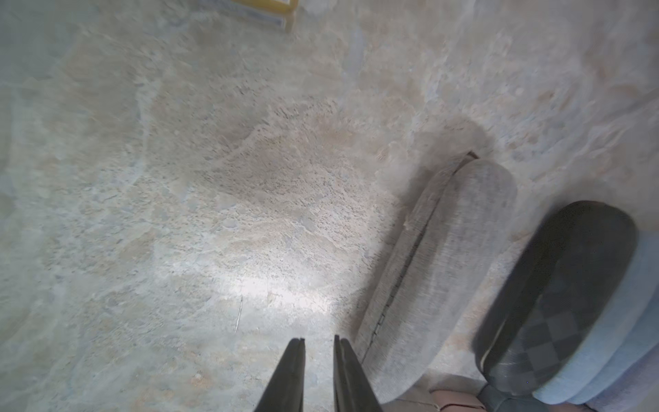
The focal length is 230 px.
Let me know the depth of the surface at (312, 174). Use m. 0.133 metres
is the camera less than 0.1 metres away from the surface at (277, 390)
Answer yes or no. yes
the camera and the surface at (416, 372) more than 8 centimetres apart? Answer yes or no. yes
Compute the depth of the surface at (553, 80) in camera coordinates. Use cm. 14.8 centimetres
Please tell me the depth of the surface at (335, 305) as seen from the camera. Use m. 0.165 metres
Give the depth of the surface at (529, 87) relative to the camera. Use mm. 146 millimetres
